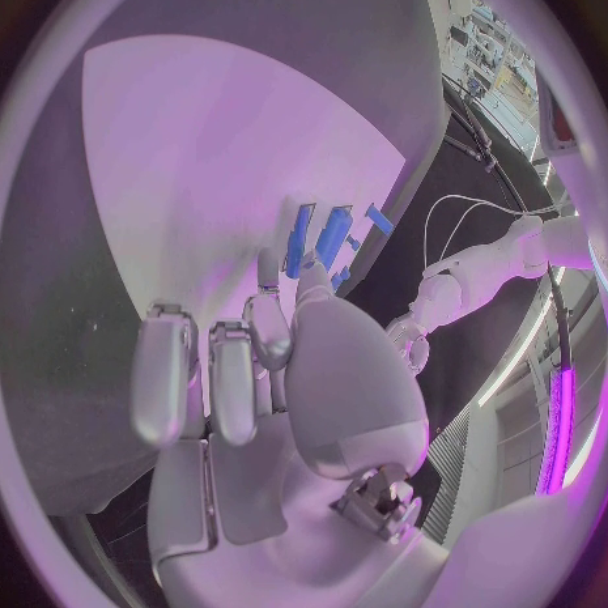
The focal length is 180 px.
**The spot at pixel 432,234 closer than 20 cm to the lens? Yes or no?**
no

**depth of the spot at pixel 413,238**
~59.9 cm

**From this vantage point, how far off is the spot at pixel 226,262?**
~11.3 cm

**Straight-line distance, the spot at pixel 413,238 to the spot at pixel 432,234?**
~7.5 cm

**At what distance from the camera does the spot at pixel 255,245 appear?**
~12.5 cm

